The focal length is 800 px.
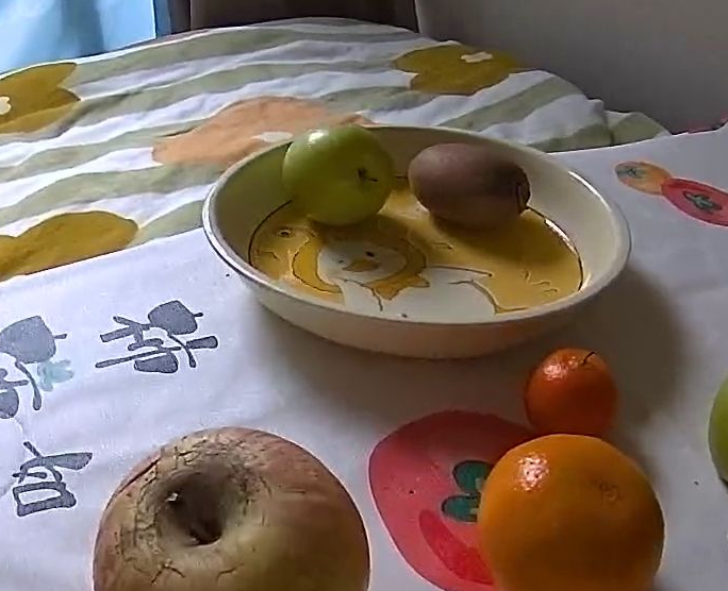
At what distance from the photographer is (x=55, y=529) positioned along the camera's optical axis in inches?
9.74

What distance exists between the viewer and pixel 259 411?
0.303 metres

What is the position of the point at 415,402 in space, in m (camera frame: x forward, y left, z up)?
(0.310, -0.021, -0.041)

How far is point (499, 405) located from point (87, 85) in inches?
40.62

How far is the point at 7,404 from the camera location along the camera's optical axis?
30.1cm

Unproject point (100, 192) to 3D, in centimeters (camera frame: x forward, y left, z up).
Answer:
(85.6, 29.0, 12.1)

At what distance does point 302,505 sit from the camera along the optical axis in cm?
18.6

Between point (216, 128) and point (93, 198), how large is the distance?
0.236 meters

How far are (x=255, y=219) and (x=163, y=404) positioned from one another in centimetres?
13.5

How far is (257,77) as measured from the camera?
1175 mm

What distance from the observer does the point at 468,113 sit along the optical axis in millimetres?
1066

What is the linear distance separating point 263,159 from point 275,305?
12.7 cm

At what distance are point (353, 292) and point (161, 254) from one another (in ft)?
0.359

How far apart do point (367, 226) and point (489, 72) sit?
2.745 feet

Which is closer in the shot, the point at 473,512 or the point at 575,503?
the point at 575,503

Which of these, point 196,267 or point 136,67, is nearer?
point 196,267

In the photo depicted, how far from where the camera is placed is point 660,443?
297 millimetres

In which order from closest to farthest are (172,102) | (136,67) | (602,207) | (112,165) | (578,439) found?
(578,439) < (602,207) < (112,165) < (172,102) < (136,67)

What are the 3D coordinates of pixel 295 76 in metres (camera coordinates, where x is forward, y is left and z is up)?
(1.179, 0.092, 0.335)

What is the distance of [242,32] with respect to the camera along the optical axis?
51.28 inches

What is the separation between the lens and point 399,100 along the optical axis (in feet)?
3.661

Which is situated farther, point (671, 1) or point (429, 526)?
point (671, 1)

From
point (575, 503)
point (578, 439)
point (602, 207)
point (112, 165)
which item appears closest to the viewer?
point (575, 503)
